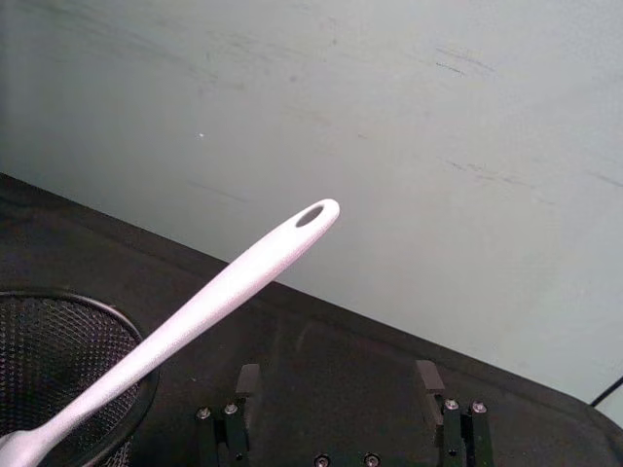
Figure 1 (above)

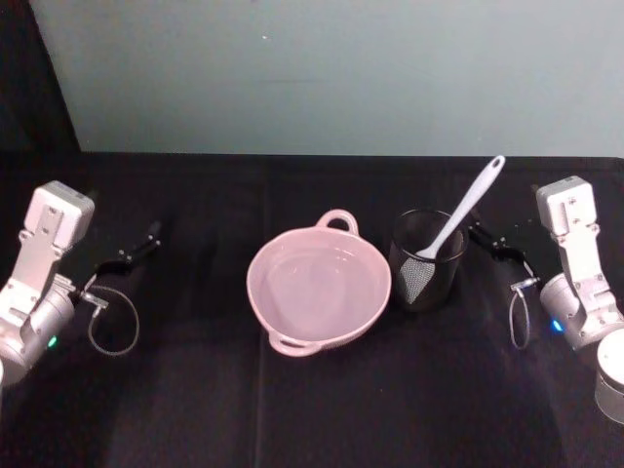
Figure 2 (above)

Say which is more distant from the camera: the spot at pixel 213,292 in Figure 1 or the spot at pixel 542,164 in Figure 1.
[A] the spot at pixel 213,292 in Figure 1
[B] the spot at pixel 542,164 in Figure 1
B
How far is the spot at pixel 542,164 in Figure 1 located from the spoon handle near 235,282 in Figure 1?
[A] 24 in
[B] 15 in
A
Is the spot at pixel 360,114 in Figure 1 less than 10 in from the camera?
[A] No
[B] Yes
A
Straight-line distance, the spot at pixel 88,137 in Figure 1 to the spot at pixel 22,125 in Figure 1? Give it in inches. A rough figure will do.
6 in.
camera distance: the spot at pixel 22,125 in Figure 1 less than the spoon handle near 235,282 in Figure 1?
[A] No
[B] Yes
A
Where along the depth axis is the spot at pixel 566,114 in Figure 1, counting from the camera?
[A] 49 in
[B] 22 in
B
